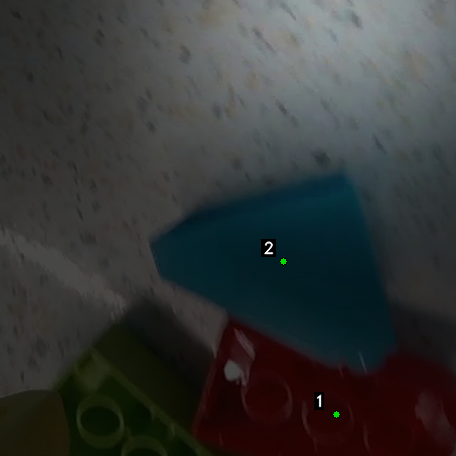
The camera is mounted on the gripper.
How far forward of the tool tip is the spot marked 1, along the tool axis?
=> Roughly 3.4 centimetres.
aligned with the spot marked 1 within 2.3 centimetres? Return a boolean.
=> False
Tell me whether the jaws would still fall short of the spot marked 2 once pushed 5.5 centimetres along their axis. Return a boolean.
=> False
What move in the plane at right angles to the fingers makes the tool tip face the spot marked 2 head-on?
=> Shift 0.3 centimetres to the right and 0.8 centimetres up.
